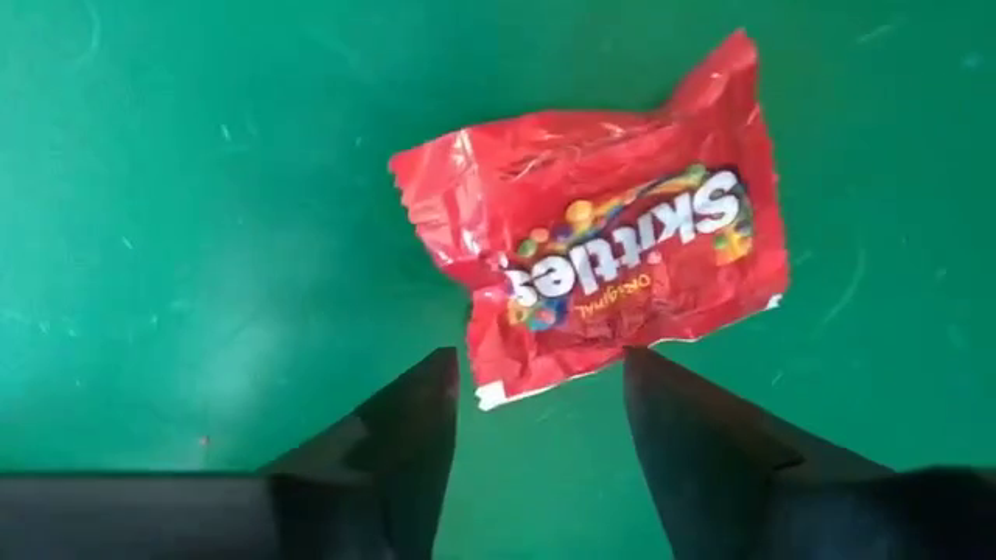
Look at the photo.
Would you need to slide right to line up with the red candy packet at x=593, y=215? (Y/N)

Y

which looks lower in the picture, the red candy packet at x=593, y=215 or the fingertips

the fingertips

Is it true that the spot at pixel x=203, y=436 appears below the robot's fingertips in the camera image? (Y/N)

Y

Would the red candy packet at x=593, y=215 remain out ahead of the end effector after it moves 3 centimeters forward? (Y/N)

N

